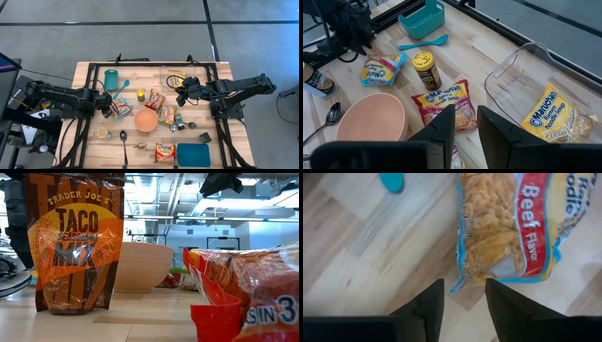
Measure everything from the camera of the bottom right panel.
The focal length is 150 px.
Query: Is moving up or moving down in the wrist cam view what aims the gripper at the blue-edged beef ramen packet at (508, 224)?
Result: up
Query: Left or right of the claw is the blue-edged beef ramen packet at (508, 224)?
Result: right
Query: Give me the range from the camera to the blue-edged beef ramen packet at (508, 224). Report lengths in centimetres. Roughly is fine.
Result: about 9 cm
